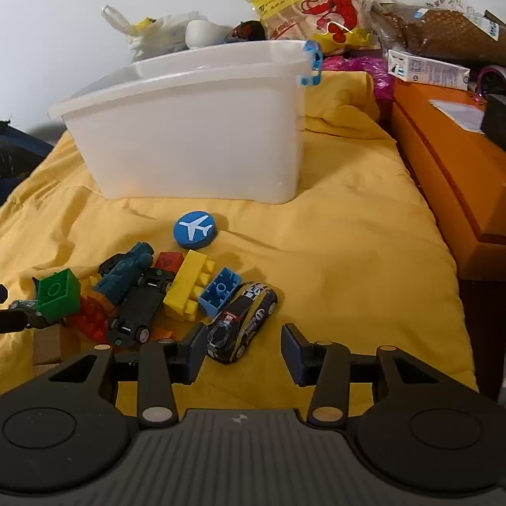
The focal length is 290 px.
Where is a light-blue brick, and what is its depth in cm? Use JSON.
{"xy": [220, 296], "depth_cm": 19.8}
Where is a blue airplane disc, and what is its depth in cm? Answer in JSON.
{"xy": [195, 230], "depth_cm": 25.3}
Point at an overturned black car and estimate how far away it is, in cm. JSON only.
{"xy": [139, 308], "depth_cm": 18.5}
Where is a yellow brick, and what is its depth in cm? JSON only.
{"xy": [190, 286], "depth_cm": 19.8}
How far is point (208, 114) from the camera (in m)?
0.213
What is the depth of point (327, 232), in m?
0.236
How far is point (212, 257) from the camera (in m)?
0.241
